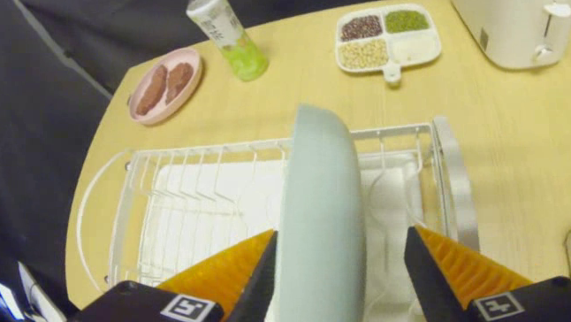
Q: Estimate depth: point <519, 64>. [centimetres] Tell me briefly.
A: It's about 25.7 centimetres away.
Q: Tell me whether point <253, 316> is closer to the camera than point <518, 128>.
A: yep
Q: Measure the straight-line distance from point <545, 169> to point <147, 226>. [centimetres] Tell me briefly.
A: About 55.9 centimetres.
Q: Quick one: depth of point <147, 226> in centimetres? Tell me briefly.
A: About 41.1 centimetres.
